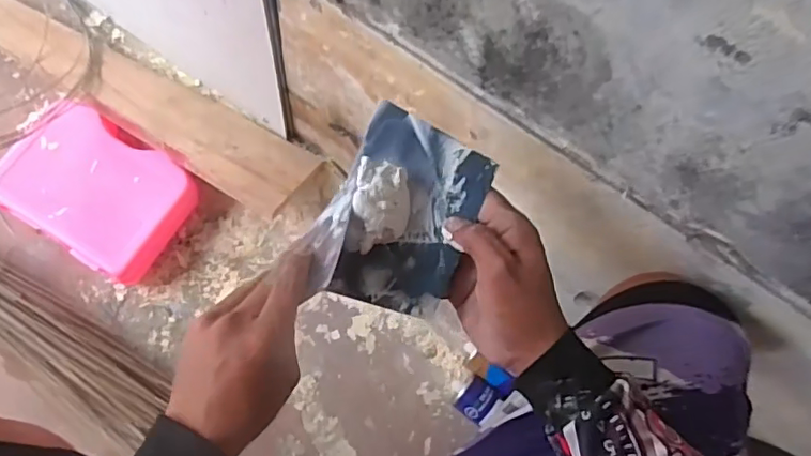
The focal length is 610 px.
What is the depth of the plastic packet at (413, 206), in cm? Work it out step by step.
Opposite edges: (443, 131), (352, 299)
True size ≈ 13.9 cm
Size in pixels = √((443 − 352)² + (299 − 131)²) = 191 px
Distance from the camera = focal length × true size ÷ size in pixels = 610 × 13.9 ÷ 191 = 44.4 cm
